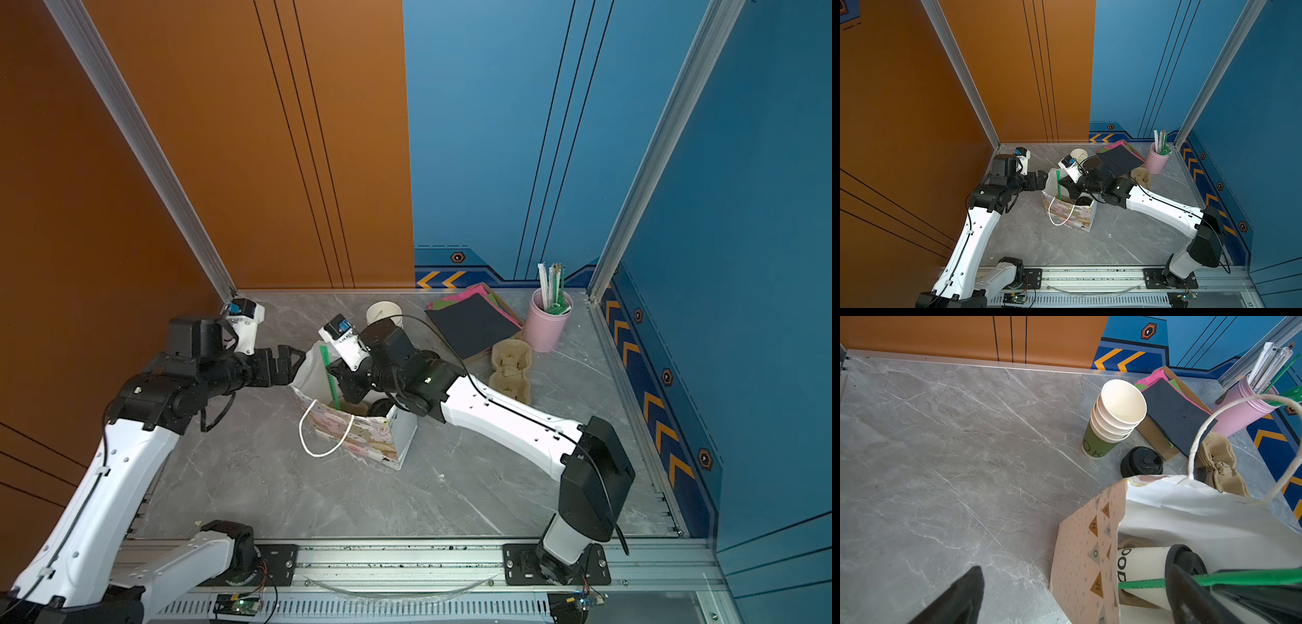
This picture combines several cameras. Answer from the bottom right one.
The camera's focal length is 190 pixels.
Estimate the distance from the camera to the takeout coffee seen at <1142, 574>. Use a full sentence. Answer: The takeout coffee seen at <1142, 574> sits 28 centimetres from the camera.
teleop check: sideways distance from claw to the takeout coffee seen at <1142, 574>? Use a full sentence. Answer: The lateral move that lines the hand up with the takeout coffee seen at <1142, 574> is 10 centimetres right.
